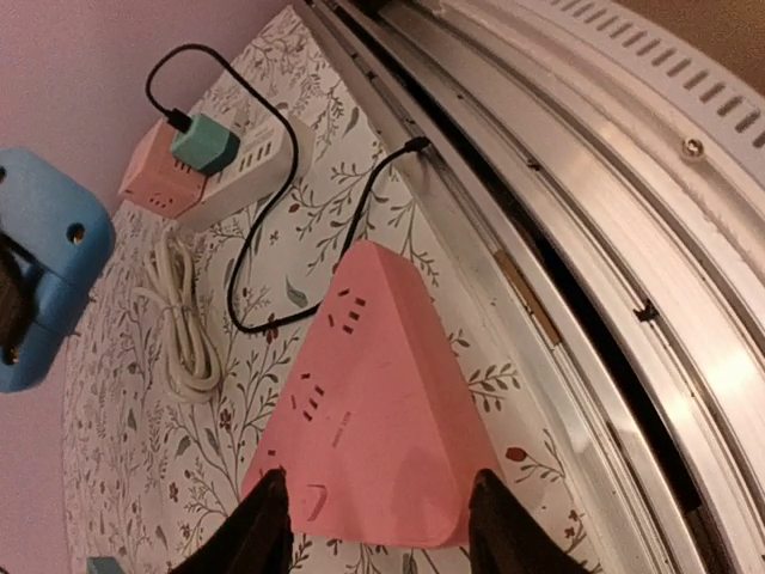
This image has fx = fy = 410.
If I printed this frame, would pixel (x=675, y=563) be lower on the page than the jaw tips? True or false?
True.

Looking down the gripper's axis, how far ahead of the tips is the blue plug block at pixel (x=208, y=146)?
Looks like 244 mm.

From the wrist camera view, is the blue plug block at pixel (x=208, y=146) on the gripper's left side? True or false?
true

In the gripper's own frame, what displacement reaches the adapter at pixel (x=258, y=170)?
You'd move 89 mm left, 41 mm up and 228 mm forward.

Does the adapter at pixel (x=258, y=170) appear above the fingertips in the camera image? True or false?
True.

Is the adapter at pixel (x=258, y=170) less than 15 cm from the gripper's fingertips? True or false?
false

